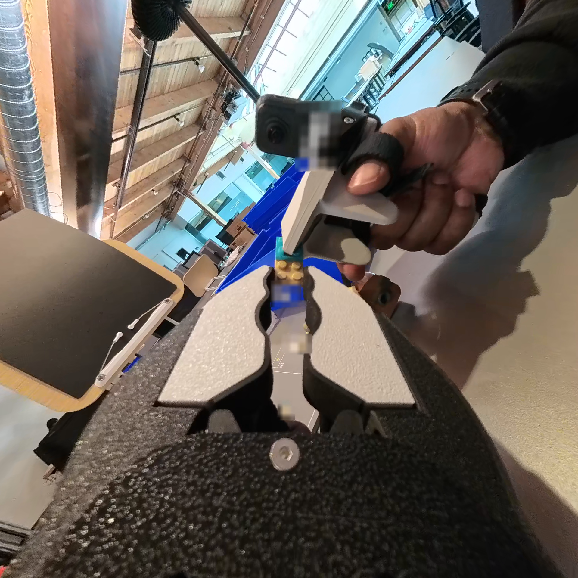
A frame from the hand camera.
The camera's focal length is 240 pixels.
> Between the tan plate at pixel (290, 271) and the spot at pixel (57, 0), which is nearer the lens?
the tan plate at pixel (290, 271)
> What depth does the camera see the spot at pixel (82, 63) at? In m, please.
roughly 2.01 m
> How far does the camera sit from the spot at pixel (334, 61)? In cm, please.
roughly 497 cm
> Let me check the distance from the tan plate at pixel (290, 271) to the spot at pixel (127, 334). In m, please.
roughly 0.53 m
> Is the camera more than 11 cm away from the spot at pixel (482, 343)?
yes
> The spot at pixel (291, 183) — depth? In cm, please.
roughly 65 cm
